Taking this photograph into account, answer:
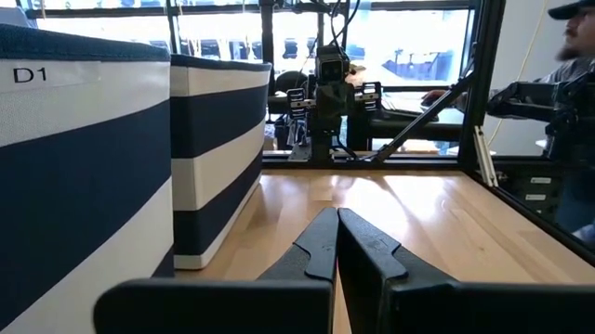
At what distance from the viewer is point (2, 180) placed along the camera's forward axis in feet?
0.346

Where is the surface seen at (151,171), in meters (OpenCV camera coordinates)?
(-0.108, 0.001, 0.216)

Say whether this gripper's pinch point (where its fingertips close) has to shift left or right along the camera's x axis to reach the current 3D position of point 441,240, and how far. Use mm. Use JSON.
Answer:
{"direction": "right", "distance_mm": 202}

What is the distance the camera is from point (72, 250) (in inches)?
5.67

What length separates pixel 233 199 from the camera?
0.465 meters

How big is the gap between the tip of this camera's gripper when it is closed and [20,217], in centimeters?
11.7

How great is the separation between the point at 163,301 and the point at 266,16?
3.826ft

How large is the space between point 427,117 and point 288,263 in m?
0.751

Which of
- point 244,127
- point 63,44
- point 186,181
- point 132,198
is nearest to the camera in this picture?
point 63,44

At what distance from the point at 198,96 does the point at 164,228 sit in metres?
0.134

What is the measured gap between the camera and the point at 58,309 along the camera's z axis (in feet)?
0.457

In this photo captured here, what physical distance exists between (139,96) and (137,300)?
0.604ft

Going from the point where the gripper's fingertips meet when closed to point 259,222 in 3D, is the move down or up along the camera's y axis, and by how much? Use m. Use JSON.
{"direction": "down", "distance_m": 0.069}

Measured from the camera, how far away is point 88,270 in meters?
0.158

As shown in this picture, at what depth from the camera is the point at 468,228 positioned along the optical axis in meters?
0.483

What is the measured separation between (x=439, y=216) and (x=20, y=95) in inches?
21.66

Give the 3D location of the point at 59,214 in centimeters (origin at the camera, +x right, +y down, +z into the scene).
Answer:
(-10.8, 2.0, 13.3)

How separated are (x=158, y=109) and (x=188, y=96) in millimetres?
80

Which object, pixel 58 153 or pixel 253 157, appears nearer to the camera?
pixel 58 153

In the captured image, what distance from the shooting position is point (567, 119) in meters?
0.698

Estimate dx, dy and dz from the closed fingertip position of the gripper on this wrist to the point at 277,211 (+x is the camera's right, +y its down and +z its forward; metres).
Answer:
(-0.052, 0.056, 0.444)

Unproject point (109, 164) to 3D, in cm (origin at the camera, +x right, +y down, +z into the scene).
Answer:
(-10.5, -0.3, 16.4)

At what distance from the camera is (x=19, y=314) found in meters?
0.120

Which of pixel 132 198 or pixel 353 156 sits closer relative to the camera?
pixel 132 198

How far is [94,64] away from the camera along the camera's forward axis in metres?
0.143

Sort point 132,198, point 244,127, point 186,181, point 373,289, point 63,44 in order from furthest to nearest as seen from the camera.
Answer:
point 244,127
point 186,181
point 132,198
point 63,44
point 373,289

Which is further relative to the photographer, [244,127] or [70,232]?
[244,127]
